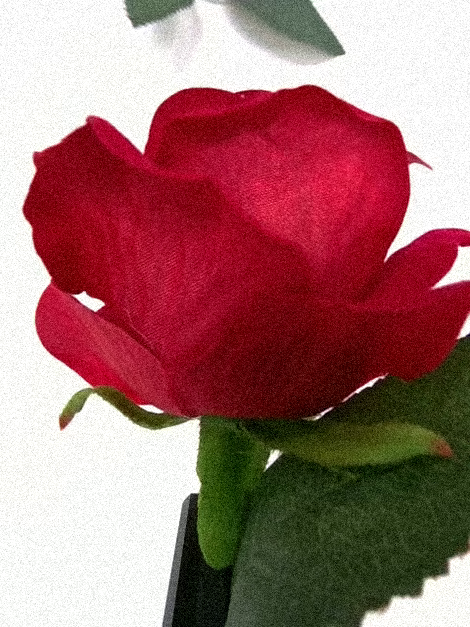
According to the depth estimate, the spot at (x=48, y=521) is 19.1 cm from the camera.
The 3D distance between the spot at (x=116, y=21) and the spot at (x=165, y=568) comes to 28.8 cm.
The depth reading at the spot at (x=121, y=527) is 19.9 cm.
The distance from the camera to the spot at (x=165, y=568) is 20.4 cm.
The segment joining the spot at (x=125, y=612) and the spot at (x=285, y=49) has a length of 31.9 cm.
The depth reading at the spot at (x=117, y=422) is 19.8 cm.
